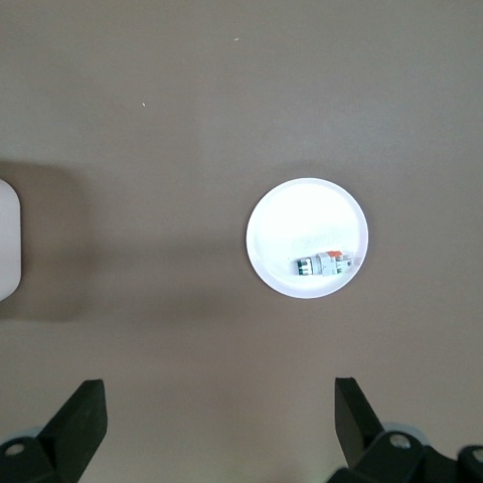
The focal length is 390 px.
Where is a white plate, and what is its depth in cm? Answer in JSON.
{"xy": [307, 216], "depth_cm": 59.5}
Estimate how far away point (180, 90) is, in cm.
58.1
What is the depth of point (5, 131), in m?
0.60
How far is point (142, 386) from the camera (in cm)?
65.5
